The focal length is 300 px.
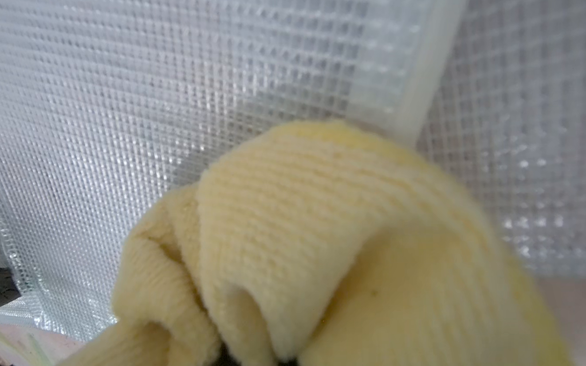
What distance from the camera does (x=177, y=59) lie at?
0.071 meters

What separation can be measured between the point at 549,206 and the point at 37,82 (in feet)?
0.464

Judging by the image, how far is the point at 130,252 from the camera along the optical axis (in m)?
0.080

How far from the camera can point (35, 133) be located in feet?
0.328

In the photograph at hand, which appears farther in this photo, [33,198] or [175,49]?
[33,198]

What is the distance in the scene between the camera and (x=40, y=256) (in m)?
0.148

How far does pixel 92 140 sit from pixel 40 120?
0.91 inches

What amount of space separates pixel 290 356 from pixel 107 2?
9.2 cm

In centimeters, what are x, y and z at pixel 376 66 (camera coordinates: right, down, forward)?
(1.6, -2.2, 6.0)

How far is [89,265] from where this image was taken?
0.137 metres

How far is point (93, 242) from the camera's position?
0.126 meters

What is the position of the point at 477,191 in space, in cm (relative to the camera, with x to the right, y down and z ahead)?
(3.9, 0.1, 7.0)

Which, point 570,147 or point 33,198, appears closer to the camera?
point 570,147

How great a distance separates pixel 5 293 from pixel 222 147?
7.43 inches

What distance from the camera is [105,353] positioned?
74 millimetres

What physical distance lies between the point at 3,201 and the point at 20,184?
0.025 meters

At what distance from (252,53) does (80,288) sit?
0.157 metres

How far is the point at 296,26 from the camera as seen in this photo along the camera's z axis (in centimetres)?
6.0

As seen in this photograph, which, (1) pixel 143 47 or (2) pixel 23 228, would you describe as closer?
(1) pixel 143 47

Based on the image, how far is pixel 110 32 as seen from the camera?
7.1 centimetres

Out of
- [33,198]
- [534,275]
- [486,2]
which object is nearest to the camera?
[486,2]

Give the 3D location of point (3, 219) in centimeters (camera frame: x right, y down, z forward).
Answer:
(-15.2, 1.8, 14.1)

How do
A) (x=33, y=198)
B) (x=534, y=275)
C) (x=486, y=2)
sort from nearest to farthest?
(x=486, y=2)
(x=534, y=275)
(x=33, y=198)
